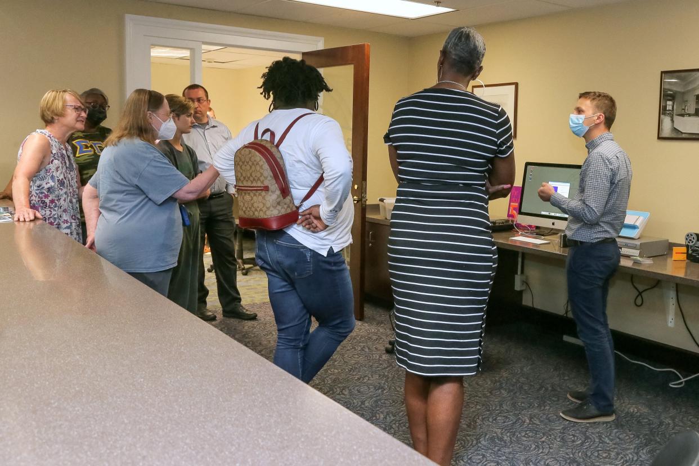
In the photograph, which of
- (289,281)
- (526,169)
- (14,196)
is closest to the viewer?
(289,281)

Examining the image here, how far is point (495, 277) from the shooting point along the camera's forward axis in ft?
15.6

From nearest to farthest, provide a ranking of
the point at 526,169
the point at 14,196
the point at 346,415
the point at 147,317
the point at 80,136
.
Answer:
the point at 346,415, the point at 147,317, the point at 14,196, the point at 80,136, the point at 526,169

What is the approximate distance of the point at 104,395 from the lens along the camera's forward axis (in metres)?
0.95

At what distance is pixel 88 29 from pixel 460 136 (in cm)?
346

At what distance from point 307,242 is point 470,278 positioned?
60 centimetres

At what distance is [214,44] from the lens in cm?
490

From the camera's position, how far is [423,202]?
6.41 ft

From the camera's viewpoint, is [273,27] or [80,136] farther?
[273,27]

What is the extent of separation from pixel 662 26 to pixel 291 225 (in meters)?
2.90

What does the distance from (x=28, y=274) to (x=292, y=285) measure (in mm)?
887

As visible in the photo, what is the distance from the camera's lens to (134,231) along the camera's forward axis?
8.28 feet

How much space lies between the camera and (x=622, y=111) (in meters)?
4.11

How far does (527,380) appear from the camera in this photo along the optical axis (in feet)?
11.4

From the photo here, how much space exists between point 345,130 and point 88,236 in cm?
230

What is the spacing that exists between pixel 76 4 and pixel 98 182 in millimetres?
2270

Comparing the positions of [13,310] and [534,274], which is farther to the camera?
[534,274]

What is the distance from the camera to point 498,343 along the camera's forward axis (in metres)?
4.17

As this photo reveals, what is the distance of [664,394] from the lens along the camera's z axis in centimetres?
335

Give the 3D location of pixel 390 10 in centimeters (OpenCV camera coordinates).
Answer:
(28, -155, 451)

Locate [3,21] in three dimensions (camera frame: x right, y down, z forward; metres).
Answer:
(-2.22, -1.35, 4.14)

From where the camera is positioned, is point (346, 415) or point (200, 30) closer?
point (346, 415)

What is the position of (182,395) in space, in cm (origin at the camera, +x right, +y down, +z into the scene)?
(-24, 24, 94)
